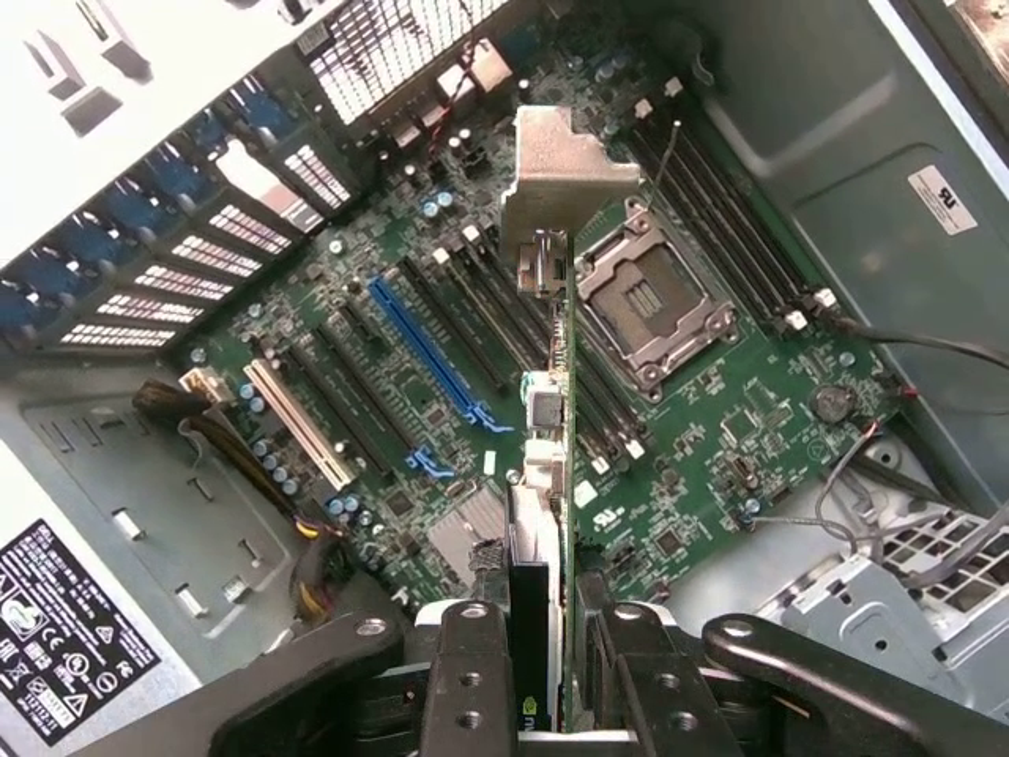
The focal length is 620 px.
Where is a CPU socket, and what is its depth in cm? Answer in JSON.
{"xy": [656, 314], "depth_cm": 35.1}
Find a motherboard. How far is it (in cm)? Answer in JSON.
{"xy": [376, 366], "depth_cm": 35.3}
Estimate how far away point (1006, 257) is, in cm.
23.8
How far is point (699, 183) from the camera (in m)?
0.350
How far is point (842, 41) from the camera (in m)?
0.239
